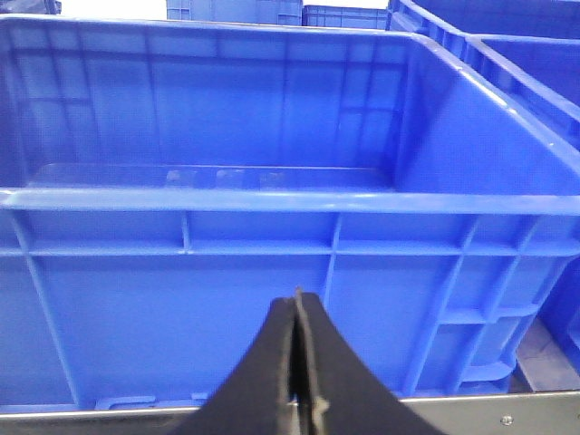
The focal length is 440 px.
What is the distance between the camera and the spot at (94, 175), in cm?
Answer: approx. 47.5cm
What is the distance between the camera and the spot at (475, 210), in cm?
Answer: approx. 19.4cm
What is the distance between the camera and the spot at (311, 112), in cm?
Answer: approx. 47.5cm
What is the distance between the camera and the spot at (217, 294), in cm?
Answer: approx. 22.5cm
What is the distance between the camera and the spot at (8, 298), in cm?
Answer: approx. 21.4cm
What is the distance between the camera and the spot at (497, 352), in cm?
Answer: approx. 27.5cm
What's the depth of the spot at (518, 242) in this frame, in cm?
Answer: approx. 21.2cm
